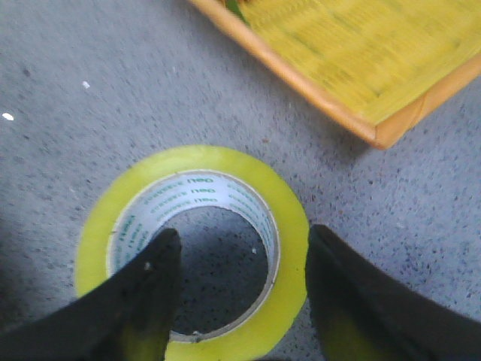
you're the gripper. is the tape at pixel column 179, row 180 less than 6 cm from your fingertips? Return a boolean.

False

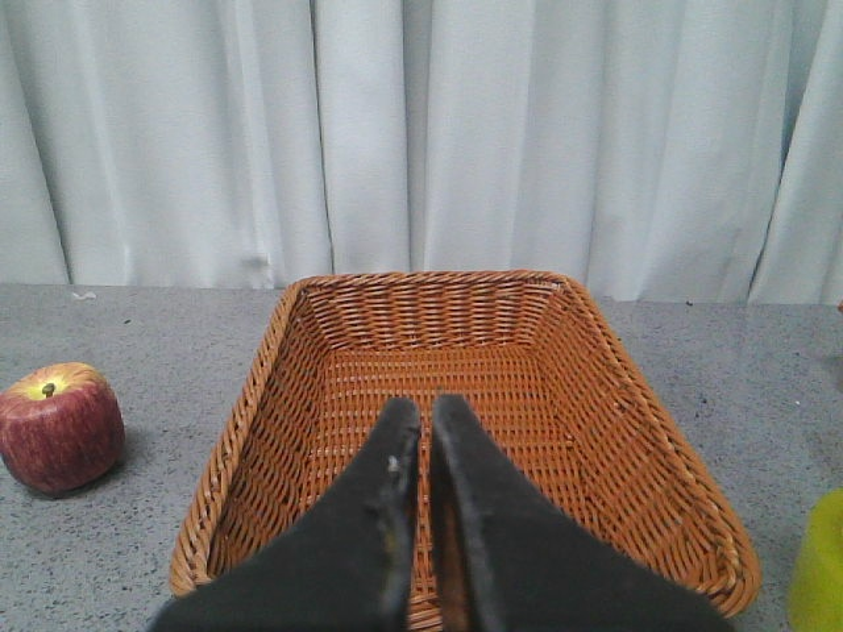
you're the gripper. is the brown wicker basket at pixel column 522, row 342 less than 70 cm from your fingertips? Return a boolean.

True

